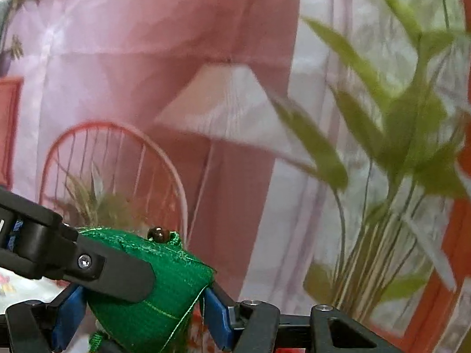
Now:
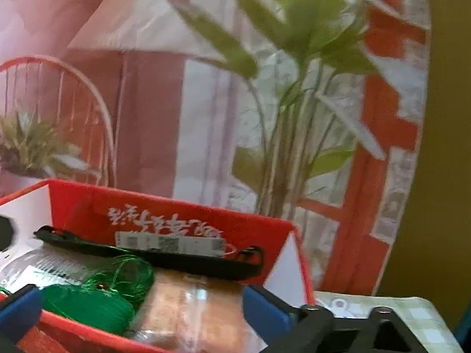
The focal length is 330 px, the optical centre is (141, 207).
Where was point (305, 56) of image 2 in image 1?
[397, 173]
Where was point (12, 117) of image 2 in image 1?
[87, 180]
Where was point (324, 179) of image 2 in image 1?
[394, 305]
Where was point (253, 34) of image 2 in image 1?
[348, 140]
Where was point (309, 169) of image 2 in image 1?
[380, 293]
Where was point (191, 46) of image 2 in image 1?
[283, 145]
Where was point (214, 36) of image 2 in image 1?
[307, 137]
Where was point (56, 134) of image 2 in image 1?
[130, 209]
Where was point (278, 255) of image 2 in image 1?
out of view
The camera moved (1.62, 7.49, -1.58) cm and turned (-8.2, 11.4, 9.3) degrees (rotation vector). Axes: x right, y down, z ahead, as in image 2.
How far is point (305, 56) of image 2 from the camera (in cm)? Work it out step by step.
In image 1: (397, 173)
Lens distortion: too large to triangulate
Estimated depth ≈ 41.1 cm
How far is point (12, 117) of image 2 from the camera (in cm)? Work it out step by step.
In image 1: (87, 180)
Lens distortion: too large to triangulate
Estimated depth ≈ 66.3 cm
